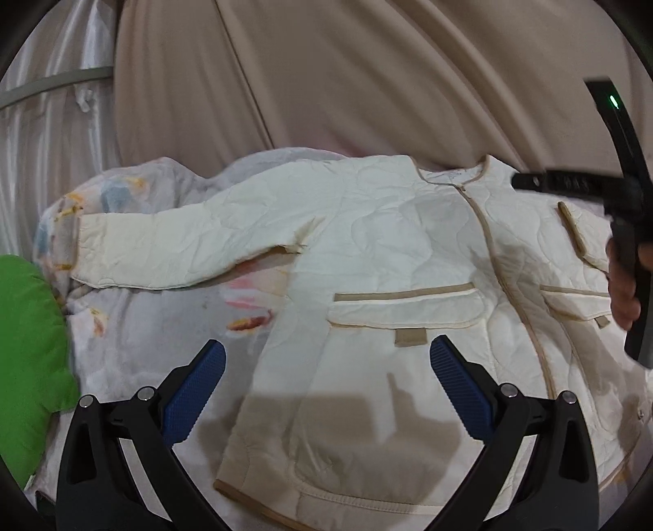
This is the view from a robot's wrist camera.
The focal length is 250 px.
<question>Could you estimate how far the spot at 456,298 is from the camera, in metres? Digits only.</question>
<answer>0.228</answer>
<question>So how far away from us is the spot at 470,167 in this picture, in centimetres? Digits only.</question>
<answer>42.9</answer>
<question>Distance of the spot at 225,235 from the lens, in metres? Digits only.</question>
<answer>0.339</answer>
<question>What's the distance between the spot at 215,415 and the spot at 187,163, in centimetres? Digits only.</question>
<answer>55.6</answer>
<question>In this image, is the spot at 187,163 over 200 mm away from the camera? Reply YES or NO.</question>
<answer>YES</answer>
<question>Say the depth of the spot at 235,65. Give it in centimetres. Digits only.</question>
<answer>35.5</answer>
